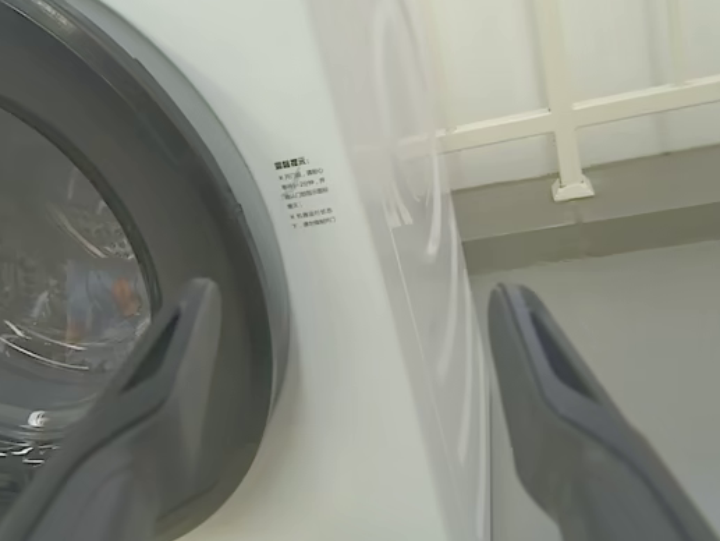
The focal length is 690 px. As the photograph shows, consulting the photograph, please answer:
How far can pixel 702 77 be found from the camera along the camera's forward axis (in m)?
1.257

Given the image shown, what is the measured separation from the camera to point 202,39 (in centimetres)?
38.7

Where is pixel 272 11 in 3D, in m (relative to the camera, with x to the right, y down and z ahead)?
(-0.050, -0.144, 0.373)

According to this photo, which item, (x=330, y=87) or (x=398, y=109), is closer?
(x=330, y=87)

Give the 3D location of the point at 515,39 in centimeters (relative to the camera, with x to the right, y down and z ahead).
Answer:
(28.9, -43.5, 128.5)

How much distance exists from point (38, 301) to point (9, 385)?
0.081m

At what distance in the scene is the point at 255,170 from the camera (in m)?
0.419

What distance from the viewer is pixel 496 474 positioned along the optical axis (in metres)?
0.811

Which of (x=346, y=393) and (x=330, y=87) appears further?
(x=346, y=393)

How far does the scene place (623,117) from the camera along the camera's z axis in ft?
4.202

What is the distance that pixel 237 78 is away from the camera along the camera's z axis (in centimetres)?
39.4

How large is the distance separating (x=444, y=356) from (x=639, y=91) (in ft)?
3.003

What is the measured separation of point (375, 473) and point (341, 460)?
0.087 ft

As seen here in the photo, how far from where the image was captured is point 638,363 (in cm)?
96.7

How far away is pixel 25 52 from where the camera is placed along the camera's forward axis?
36.7 centimetres

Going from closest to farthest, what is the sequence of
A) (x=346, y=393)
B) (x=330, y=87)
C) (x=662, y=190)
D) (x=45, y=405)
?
(x=330, y=87)
(x=346, y=393)
(x=45, y=405)
(x=662, y=190)

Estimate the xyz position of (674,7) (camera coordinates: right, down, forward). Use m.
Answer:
(0.548, -0.461, 1.198)

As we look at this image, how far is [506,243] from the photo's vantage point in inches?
50.20

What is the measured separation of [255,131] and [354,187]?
68 mm

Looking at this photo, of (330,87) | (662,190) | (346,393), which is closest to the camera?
(330,87)

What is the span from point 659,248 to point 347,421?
927mm

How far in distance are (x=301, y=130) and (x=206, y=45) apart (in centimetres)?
7.3
